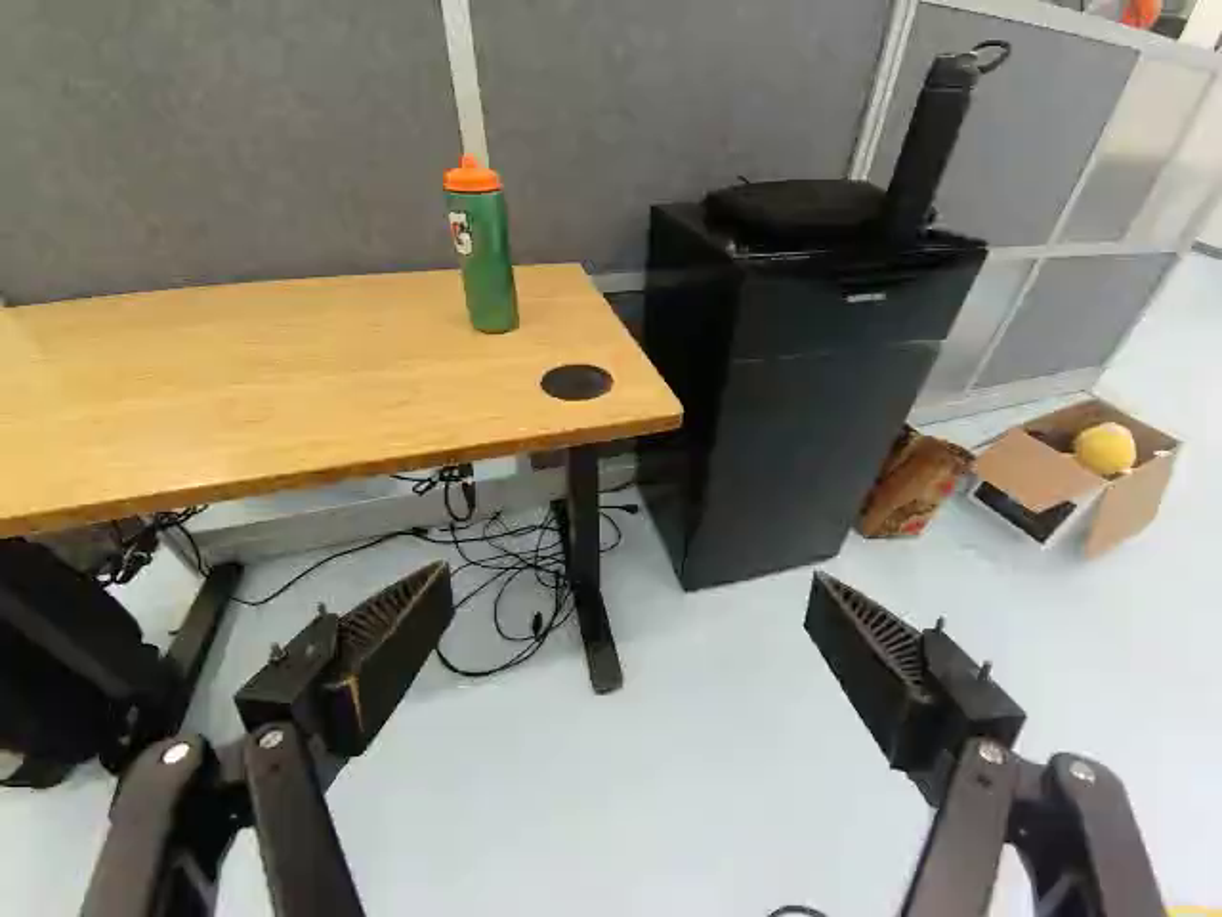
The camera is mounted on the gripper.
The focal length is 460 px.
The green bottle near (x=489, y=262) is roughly 7.6 cm across.
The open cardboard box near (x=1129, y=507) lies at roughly 124.6 cm from the camera.
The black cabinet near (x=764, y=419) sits 86.7 cm from the camera.
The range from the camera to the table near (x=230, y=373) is 59.1 cm.
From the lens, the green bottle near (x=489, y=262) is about 64.3 cm away.
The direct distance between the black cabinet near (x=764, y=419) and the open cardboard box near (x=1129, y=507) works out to 122.8 cm.
